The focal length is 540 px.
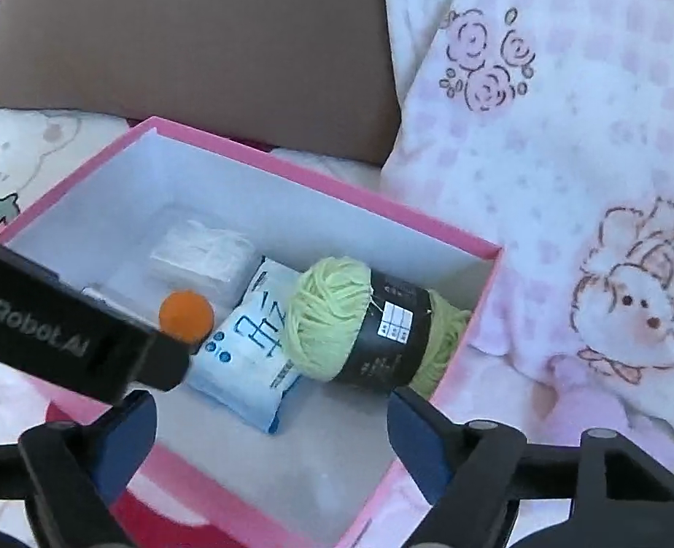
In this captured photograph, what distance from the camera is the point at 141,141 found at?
15.81 inches

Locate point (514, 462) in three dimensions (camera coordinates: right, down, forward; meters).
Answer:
(0.031, 0.031, 0.085)

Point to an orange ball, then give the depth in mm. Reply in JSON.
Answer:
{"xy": [186, 314], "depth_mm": 371}

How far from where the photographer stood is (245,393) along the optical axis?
0.346 m

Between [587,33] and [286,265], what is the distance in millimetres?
286

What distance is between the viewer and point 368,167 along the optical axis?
51.0 centimetres

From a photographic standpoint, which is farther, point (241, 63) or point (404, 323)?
point (241, 63)

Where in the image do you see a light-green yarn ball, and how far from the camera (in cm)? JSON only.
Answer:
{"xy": [349, 331], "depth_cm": 31.5}

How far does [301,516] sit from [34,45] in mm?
596

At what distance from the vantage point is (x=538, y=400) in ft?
1.200

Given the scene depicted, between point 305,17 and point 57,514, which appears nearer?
point 57,514

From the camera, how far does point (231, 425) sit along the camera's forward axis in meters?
0.348

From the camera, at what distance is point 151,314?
0.401m

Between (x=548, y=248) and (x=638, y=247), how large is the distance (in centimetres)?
6.3

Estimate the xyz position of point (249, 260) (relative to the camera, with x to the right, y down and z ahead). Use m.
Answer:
(-0.068, -0.010, 0.421)

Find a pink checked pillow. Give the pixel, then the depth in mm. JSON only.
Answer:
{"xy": [640, 138], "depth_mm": 306}

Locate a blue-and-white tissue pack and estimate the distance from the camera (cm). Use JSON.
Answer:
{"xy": [250, 357], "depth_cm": 36.2}

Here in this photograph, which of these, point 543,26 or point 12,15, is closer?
point 543,26

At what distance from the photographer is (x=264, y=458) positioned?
13.18 inches

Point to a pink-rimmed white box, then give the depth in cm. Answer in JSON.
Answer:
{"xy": [348, 220], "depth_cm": 36.7}

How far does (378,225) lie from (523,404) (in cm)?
16.3

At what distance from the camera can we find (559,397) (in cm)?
34.2
